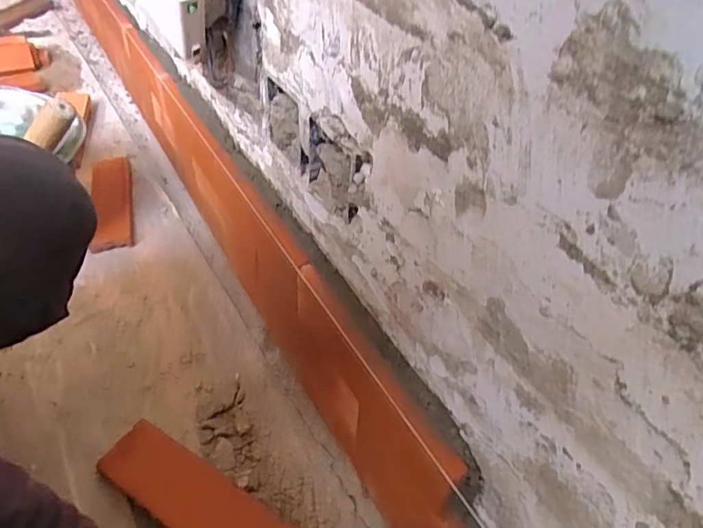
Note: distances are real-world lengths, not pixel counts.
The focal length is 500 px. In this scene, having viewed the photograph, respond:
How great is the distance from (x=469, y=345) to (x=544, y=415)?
0.194 ft

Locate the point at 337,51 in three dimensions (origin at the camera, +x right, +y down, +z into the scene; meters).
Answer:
(-0.009, -0.143, 0.333)

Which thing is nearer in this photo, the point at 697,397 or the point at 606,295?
the point at 697,397

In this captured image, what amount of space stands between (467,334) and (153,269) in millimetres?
521

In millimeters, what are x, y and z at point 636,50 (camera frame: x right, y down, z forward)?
(96, -72, 167)

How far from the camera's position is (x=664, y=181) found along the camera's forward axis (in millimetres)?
173

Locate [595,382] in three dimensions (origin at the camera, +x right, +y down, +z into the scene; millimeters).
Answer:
(113, 55, 229)

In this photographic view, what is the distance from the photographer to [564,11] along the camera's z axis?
18.4cm

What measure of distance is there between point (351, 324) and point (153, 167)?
0.630 m

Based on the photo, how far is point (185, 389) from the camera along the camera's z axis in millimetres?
558

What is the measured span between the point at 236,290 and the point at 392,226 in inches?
14.91

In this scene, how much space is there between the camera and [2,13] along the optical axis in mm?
1401

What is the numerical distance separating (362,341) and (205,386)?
0.243 meters

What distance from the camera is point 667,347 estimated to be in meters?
0.192

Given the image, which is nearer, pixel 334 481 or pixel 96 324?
pixel 334 481

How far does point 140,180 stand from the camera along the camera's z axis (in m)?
0.824

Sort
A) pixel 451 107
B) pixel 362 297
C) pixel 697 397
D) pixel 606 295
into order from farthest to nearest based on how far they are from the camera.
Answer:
pixel 362 297
pixel 451 107
pixel 606 295
pixel 697 397

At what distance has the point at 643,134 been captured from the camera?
17.4cm

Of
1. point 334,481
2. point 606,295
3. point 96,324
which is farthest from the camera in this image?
point 96,324

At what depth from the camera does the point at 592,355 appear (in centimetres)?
22.6

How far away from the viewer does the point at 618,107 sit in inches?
7.06

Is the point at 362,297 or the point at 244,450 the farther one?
the point at 244,450

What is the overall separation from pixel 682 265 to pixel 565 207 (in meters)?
0.051
